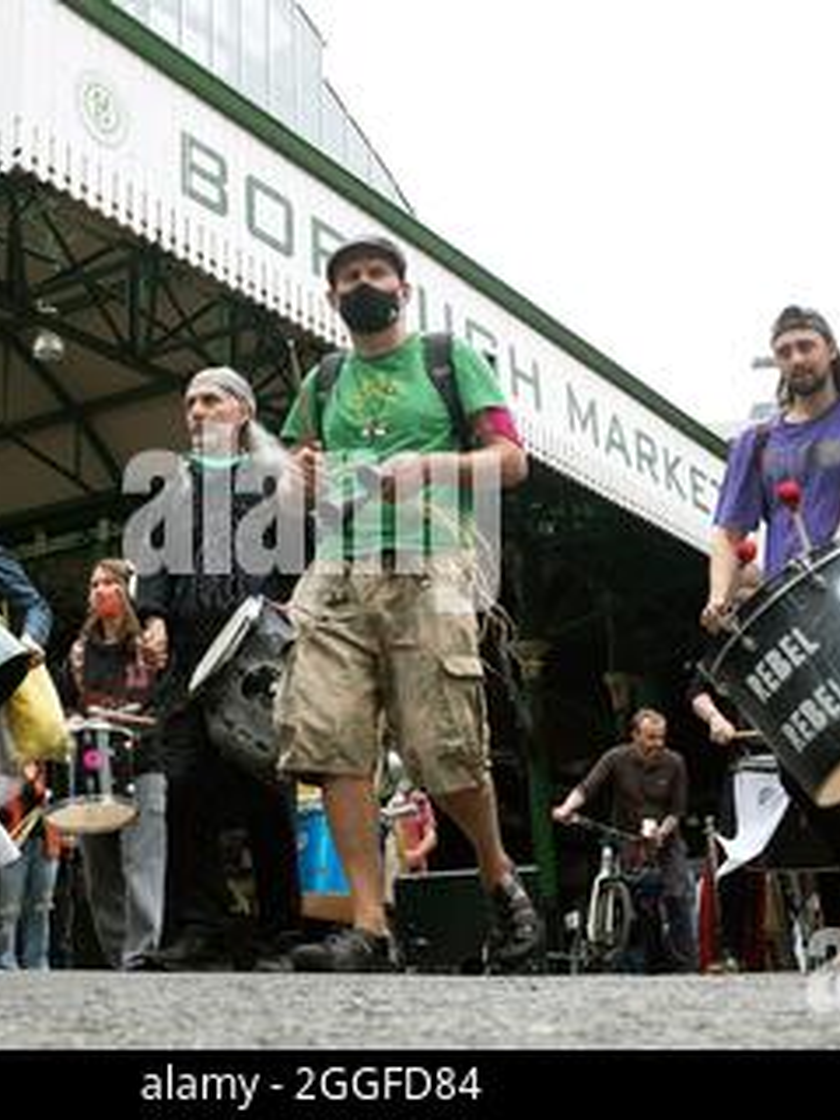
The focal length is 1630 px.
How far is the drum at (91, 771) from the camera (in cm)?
522.3
